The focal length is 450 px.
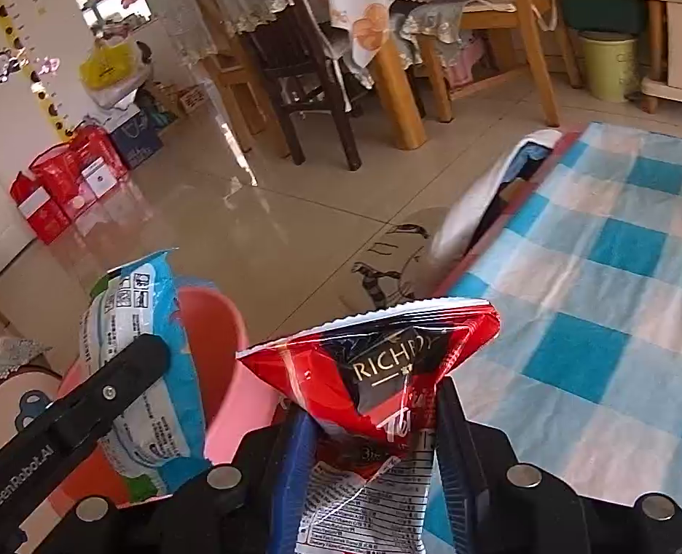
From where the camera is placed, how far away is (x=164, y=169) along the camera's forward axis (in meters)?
2.524

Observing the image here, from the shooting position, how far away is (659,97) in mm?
1170

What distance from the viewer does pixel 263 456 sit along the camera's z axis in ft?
0.295

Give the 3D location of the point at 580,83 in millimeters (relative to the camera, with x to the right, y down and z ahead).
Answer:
(893, -745, 1414)

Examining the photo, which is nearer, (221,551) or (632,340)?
(221,551)

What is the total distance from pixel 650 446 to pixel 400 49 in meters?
1.468

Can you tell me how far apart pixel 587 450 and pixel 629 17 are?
4.784ft

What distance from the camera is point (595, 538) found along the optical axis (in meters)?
0.060

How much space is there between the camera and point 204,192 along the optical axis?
1952 mm

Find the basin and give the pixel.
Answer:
(225, 381)

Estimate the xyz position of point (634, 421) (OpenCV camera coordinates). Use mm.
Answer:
(166, 84, 207)

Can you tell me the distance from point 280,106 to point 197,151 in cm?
109.4

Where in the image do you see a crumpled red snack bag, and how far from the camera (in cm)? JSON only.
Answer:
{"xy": [378, 381], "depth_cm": 10.9}

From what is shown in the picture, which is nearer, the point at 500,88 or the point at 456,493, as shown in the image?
the point at 456,493

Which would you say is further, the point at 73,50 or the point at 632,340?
the point at 73,50

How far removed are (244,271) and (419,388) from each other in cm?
127.9

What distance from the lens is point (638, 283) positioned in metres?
0.270

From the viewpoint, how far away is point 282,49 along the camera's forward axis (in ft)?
4.374

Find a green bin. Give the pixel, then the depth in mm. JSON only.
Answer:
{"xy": [608, 64], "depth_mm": 1191}

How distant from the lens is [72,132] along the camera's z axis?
8.719 feet
